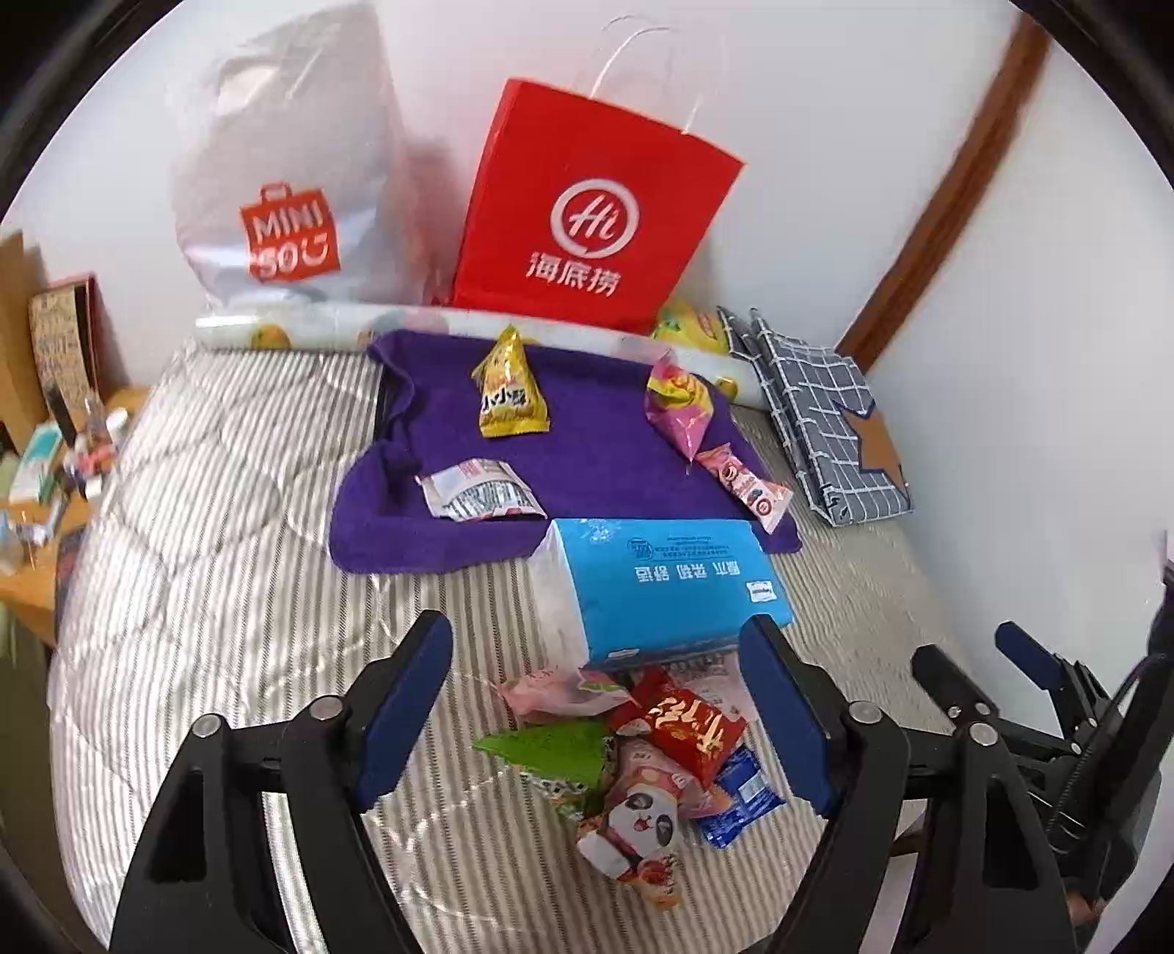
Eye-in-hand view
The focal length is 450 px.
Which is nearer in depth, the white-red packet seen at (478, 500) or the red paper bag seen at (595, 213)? That's the white-red packet.
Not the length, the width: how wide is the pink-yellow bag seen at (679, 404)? Probably around 7.0 cm.
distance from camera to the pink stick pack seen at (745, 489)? I'd say 37.1 cm.
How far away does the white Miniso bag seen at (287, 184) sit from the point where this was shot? Estimated at 22.6 cm.
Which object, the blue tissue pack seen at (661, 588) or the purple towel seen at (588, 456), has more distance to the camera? It's the purple towel.
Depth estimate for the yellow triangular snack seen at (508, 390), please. Maybe 34.3 cm.
